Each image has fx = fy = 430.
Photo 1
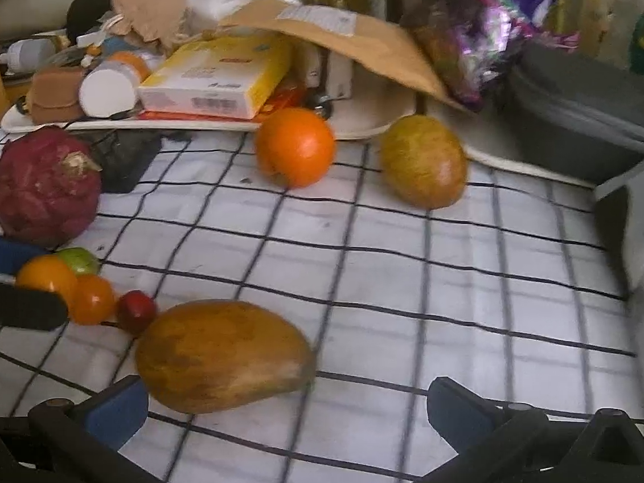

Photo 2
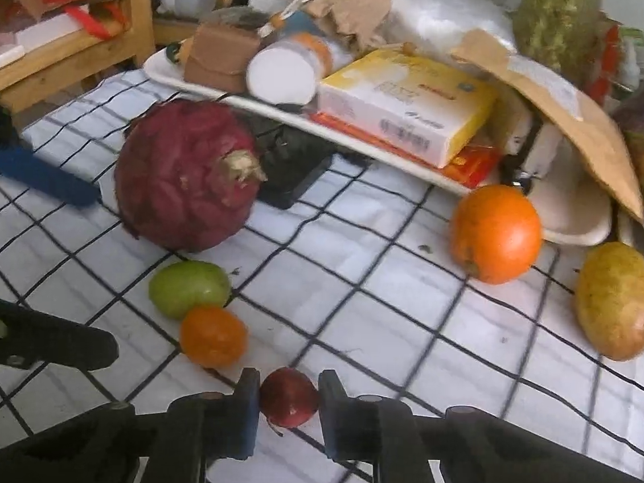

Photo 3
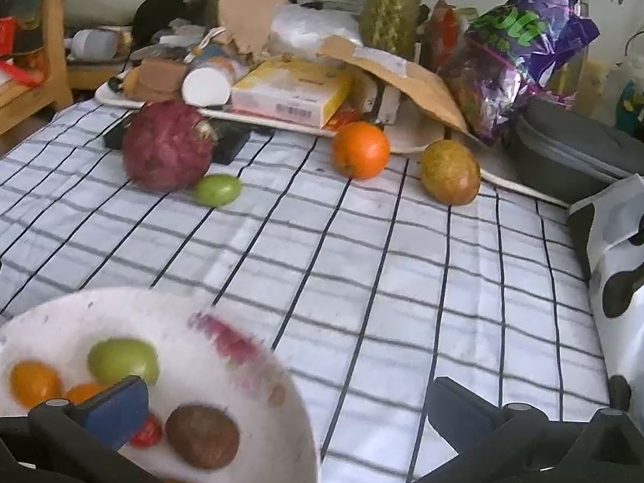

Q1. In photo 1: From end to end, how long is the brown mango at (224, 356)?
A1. around 73 mm

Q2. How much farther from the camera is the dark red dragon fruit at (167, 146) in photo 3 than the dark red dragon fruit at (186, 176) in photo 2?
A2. 124 mm

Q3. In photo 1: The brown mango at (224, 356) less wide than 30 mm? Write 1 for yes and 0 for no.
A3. 0

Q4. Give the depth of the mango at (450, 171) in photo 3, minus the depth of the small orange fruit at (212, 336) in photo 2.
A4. 157 mm

